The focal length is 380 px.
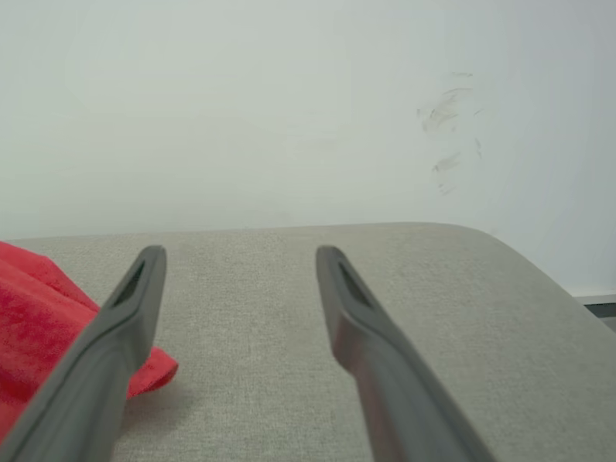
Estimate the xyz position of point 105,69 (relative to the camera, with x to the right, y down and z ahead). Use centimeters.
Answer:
(-30.5, -24.8, 52.8)

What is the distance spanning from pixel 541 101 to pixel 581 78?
0.218 ft

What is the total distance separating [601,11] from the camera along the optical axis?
0.619 metres

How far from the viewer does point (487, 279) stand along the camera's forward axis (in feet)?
1.360

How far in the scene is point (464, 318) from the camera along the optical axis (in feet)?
1.162

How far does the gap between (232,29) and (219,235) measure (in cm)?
30.7

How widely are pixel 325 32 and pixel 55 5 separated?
393mm

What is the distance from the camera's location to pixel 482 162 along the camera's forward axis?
0.698 meters

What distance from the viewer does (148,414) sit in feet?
0.768

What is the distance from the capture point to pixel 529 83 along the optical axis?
0.650 meters

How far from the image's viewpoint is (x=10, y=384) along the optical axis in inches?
6.54

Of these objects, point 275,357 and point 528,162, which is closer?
point 275,357

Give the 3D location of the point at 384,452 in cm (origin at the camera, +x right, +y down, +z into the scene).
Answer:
(1.3, 3.9, 6.9)

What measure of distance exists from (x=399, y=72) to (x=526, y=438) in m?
0.512

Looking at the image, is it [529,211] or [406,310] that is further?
[529,211]

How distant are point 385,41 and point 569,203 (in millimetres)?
458

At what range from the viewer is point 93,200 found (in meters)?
0.612

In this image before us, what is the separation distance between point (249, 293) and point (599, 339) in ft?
0.981

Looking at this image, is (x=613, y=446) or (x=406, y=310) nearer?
(x=613, y=446)

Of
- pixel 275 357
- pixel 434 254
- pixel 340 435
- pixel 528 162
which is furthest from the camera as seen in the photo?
pixel 528 162

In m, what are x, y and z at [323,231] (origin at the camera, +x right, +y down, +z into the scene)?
(0.018, 0.000, 0.501)

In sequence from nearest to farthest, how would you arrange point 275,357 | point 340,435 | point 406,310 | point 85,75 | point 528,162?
point 340,435, point 275,357, point 406,310, point 85,75, point 528,162

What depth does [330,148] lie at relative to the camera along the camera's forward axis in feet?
2.109
